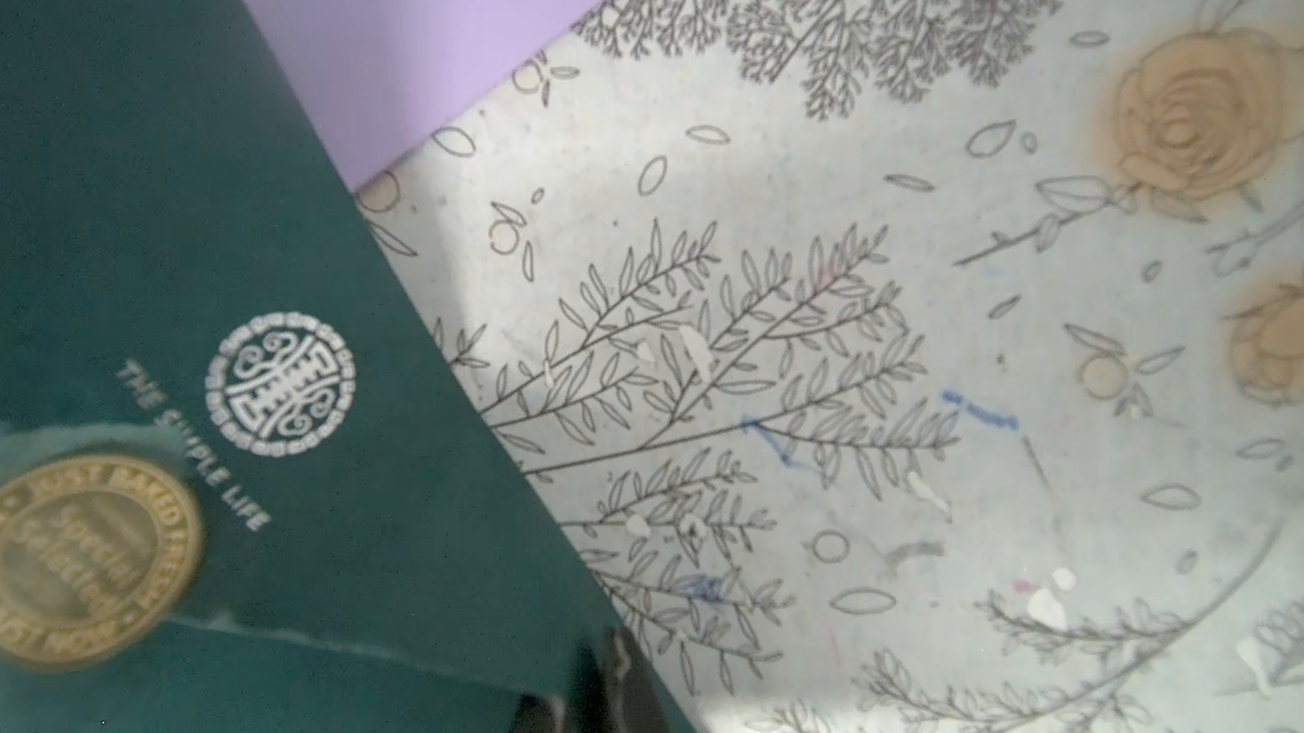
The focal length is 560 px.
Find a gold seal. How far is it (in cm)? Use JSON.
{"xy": [72, 555], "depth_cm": 6.8}
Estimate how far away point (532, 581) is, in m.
0.103
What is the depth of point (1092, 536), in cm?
10.0
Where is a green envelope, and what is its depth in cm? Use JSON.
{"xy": [72, 195], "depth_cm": 8.1}
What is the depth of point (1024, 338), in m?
0.100
